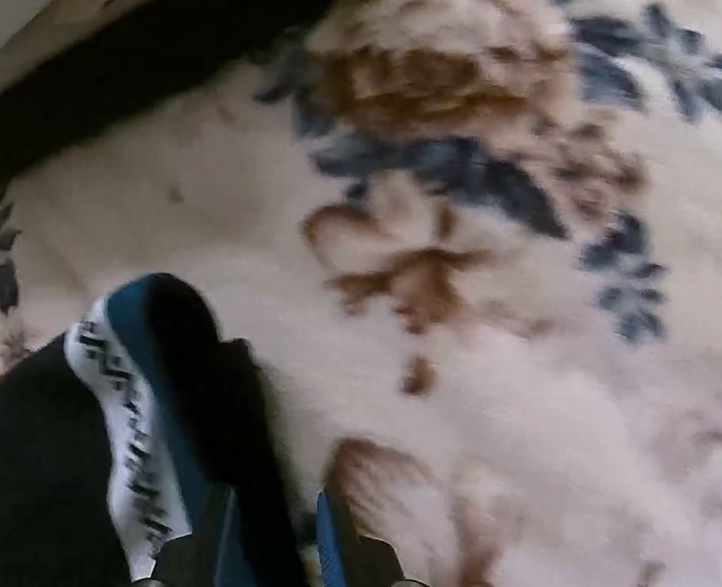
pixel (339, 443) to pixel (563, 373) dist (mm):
66
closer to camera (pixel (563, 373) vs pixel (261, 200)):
pixel (563, 373)
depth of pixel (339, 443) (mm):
132
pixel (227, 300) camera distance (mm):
147
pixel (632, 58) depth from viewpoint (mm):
126
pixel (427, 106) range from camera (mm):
140
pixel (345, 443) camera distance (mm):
132
